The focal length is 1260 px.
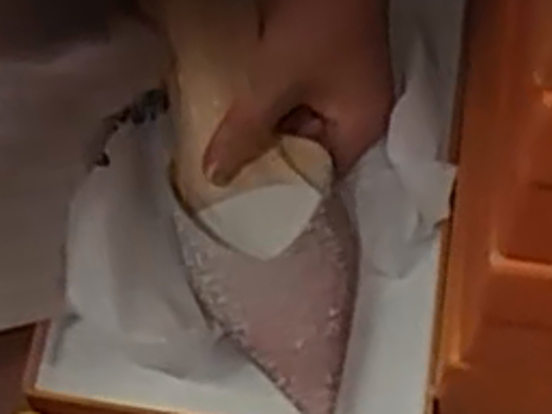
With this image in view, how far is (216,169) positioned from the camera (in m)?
0.58

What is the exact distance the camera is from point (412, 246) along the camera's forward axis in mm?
580

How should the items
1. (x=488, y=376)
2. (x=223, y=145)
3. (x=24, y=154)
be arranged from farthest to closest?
(x=223, y=145), (x=24, y=154), (x=488, y=376)

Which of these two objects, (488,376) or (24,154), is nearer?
(488,376)

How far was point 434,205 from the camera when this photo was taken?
0.56 meters

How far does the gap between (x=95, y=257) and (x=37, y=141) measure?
55mm

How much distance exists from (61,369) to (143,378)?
0.04 m

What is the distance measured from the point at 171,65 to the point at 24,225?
0.415 feet

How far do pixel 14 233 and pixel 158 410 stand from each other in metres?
0.10

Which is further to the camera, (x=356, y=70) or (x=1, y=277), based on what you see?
(x=356, y=70)

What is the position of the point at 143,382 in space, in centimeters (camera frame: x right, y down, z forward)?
(-5.9, 7.8, 55.3)

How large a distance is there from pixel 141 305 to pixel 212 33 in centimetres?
14.3

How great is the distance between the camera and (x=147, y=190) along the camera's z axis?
0.59 metres

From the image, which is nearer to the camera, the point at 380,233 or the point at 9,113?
the point at 9,113

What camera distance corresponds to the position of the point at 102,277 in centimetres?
52.3

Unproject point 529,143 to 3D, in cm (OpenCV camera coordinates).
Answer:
(6.7, -1.7, 33.3)

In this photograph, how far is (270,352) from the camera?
0.54 m

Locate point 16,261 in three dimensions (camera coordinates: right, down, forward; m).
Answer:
(-0.104, 0.022, 0.503)

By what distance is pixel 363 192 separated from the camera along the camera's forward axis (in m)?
0.59

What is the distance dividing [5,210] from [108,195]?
0.06 meters

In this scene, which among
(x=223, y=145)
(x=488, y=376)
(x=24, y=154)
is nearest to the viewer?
(x=488, y=376)

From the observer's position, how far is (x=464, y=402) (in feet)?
1.63

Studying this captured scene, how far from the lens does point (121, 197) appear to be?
55.7cm
